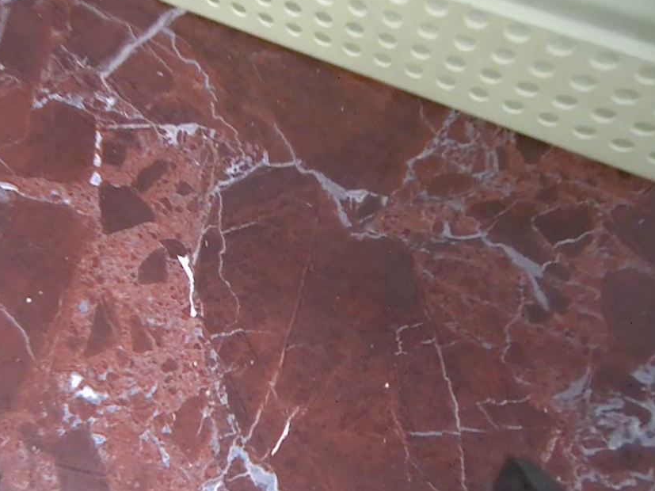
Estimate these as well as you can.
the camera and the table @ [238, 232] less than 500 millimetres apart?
Yes

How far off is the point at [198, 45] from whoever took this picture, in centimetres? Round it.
Around 27 centimetres

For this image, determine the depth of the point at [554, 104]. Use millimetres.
Around 233 millimetres

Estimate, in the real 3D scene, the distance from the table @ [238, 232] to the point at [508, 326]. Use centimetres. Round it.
Around 12 centimetres

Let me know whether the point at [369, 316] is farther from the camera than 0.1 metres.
Yes

